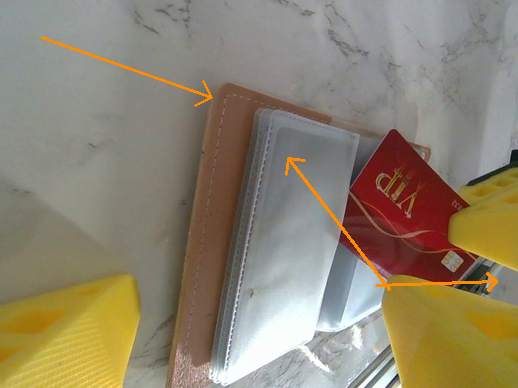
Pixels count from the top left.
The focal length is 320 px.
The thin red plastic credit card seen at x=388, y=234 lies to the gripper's right.
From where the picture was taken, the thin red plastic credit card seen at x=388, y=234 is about 14.4 cm away.
